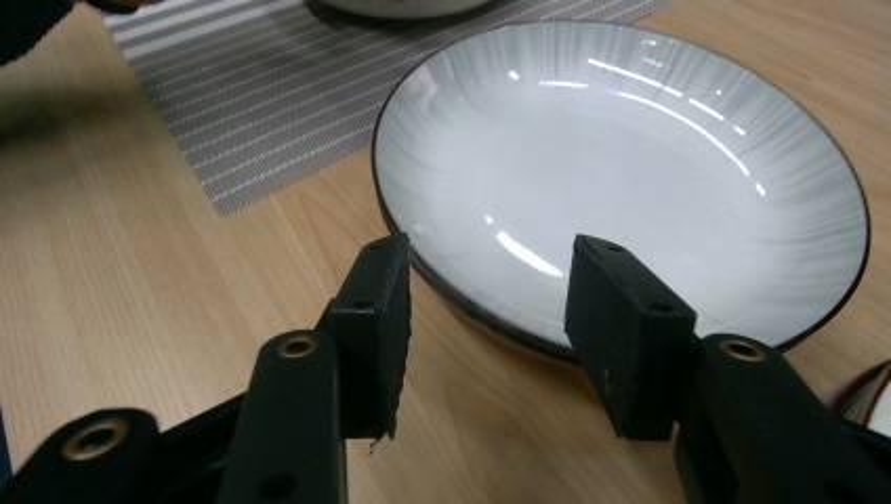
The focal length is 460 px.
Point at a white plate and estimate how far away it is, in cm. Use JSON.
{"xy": [568, 129], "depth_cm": 22.0}
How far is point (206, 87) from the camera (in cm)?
25.5
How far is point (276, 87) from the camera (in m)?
0.26
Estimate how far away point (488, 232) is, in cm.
18.5
